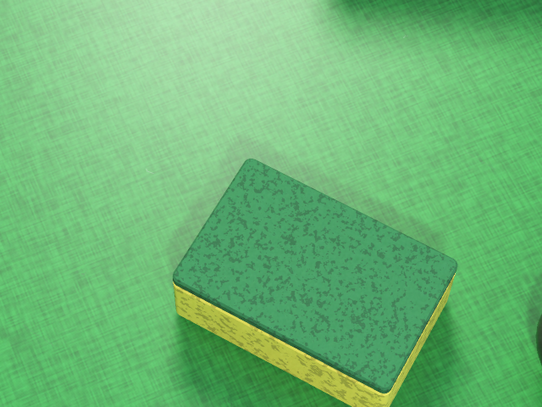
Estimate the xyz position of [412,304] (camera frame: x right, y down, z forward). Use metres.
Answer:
(0.061, 0.044, 0.668)

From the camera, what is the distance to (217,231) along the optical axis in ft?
2.24

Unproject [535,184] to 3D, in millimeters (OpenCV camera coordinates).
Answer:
(127, -9, 741)

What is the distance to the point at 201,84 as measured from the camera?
0.76 metres

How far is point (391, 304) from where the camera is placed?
2.191 feet

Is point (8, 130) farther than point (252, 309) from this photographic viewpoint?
Yes

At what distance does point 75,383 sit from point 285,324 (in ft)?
0.34

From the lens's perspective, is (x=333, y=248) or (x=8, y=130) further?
(x=8, y=130)

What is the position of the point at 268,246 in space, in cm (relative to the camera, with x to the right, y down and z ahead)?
(-0.1, 1.9, 67.9)

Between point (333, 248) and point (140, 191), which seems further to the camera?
point (140, 191)

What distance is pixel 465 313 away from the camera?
2.331 feet

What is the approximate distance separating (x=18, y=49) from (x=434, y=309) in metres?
0.25

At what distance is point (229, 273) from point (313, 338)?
0.05 m

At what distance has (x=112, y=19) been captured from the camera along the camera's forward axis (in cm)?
77.9

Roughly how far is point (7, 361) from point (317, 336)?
144mm

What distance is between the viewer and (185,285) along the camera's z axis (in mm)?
671

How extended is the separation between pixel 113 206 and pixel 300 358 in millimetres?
125

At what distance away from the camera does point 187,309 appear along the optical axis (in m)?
0.69

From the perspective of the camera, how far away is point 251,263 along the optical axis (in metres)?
0.68

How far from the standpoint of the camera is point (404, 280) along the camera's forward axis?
673 mm

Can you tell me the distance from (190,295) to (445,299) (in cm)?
11.5
